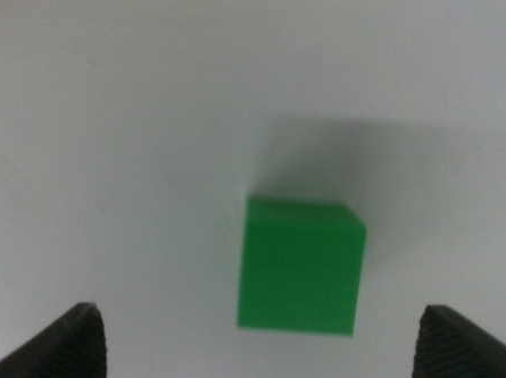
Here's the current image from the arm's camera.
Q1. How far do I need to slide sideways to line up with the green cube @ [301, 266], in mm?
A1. right 21 millimeters

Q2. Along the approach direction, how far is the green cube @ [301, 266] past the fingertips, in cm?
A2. 7.6 centimeters

